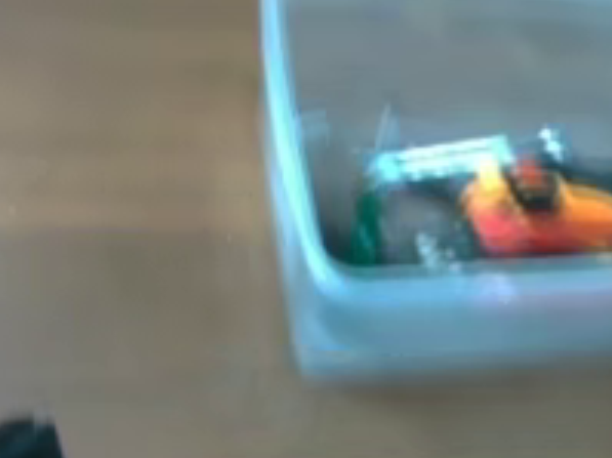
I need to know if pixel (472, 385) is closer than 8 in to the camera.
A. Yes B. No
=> B
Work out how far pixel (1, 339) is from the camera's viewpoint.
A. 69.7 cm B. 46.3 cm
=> B
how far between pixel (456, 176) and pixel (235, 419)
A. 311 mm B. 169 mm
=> B
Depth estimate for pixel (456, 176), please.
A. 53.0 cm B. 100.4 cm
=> A
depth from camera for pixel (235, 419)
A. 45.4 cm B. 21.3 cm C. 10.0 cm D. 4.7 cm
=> A
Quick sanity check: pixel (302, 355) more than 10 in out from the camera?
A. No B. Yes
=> B
